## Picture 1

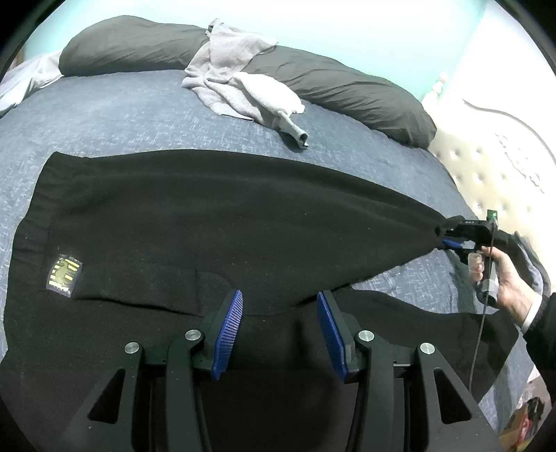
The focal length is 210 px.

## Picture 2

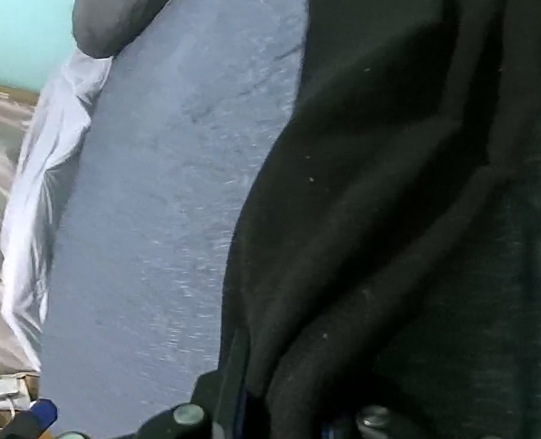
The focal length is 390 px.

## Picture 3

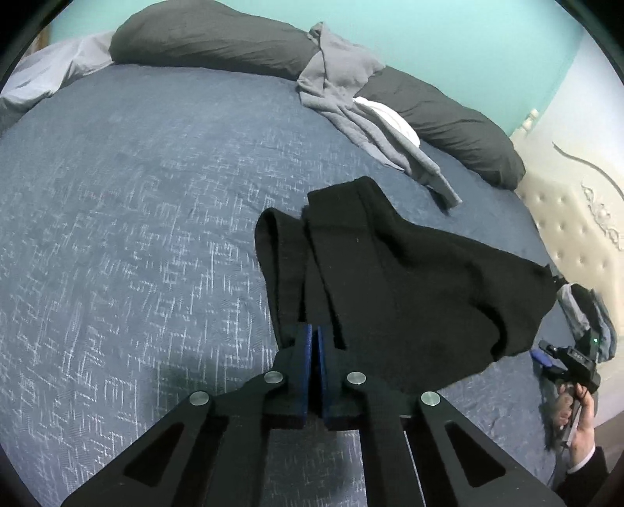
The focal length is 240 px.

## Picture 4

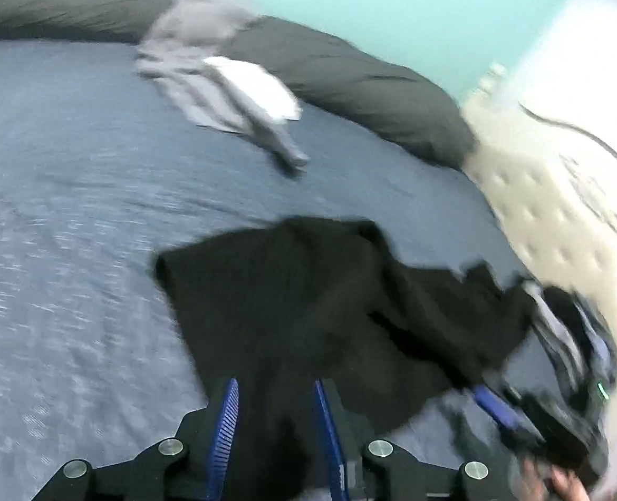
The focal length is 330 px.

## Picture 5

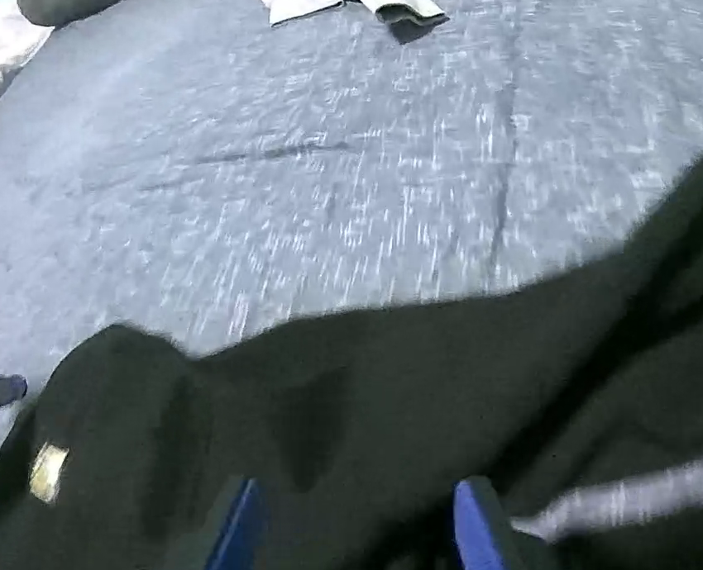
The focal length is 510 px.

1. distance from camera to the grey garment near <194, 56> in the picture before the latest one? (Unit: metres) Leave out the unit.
0.606
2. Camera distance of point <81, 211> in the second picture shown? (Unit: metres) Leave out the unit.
0.917
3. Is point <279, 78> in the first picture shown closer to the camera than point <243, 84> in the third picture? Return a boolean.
false
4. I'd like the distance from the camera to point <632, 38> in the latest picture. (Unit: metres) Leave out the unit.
0.312
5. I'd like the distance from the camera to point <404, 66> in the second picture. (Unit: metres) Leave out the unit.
0.212
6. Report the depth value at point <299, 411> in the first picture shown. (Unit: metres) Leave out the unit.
0.106
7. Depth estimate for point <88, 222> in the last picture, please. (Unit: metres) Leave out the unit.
0.445
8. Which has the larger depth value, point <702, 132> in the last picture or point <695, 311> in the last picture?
point <702, 132> in the last picture
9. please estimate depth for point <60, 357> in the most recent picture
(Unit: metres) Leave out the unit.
0.367
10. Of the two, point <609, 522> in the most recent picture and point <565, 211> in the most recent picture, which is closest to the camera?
point <609, 522> in the most recent picture
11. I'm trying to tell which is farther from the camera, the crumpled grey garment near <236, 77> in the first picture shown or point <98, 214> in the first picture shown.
crumpled grey garment near <236, 77> in the first picture shown
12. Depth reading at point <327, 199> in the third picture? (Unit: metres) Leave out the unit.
0.224
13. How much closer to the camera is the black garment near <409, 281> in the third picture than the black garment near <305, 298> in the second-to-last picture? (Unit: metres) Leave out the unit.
0.054
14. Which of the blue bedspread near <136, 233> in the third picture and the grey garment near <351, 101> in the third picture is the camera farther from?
grey garment
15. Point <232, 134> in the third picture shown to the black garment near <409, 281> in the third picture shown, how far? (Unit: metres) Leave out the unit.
0.295
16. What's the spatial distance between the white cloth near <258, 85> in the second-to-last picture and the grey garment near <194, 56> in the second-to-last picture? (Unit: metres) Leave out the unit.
0.172
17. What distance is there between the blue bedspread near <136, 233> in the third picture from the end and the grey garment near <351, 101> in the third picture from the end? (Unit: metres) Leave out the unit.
0.614
